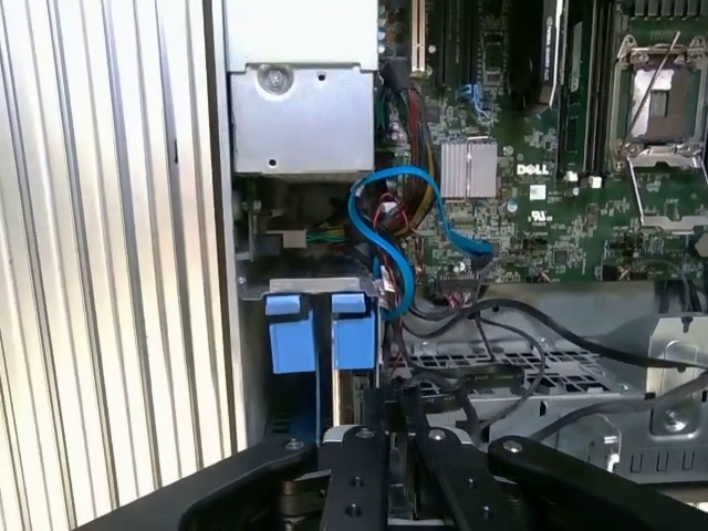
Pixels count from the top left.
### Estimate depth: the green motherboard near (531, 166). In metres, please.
0.349 m

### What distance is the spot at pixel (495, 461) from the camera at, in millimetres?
92 mm

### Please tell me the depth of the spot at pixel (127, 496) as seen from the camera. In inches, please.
14.8 in

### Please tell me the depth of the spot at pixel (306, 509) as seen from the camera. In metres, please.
0.094 m

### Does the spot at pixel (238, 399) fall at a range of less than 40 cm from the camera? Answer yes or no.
Yes

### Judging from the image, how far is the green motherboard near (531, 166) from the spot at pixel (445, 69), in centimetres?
10.2 cm

